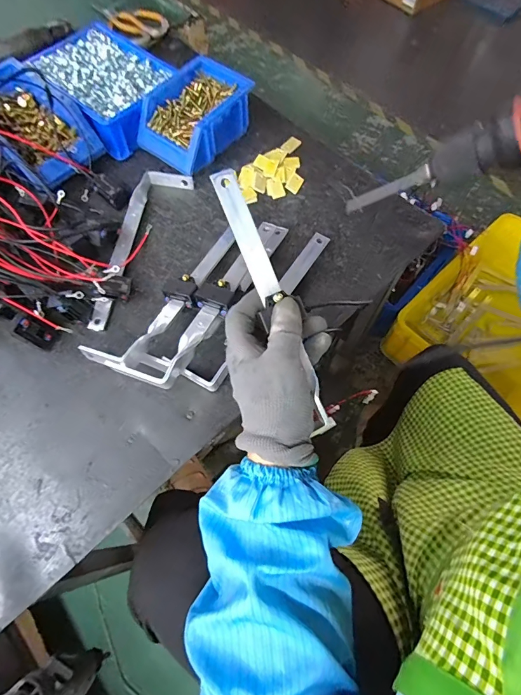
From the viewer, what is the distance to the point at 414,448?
0.620 m

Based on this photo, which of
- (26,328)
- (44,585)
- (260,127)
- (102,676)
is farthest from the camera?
(102,676)

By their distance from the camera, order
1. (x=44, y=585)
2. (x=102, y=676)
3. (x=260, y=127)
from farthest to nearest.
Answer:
(x=102, y=676), (x=260, y=127), (x=44, y=585)

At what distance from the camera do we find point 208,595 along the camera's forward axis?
0.940 ft

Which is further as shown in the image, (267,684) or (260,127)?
(260,127)

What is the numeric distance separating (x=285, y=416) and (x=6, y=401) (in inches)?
13.09

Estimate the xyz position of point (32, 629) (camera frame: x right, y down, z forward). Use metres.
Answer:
(-0.500, 0.618, 0.813)

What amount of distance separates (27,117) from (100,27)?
189mm

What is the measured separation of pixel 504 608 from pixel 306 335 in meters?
0.220

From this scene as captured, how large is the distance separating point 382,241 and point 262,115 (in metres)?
0.290

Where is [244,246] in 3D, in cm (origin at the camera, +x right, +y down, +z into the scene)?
(-1.4, -9.0, 33.1)

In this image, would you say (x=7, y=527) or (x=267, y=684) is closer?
(x=267, y=684)

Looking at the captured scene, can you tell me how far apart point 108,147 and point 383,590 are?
2.182 feet

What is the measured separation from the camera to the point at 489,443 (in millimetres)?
546

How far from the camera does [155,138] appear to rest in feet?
1.731

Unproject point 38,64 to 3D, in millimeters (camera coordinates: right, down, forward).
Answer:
(-327, -417, 547)

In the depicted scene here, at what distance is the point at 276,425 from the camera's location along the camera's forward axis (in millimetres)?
273

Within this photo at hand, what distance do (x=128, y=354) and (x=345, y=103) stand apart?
1.933 meters

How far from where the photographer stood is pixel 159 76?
54.7 cm

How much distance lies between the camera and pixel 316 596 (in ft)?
0.883

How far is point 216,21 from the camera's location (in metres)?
2.118

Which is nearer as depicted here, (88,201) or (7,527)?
(7,527)

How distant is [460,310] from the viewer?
1305mm
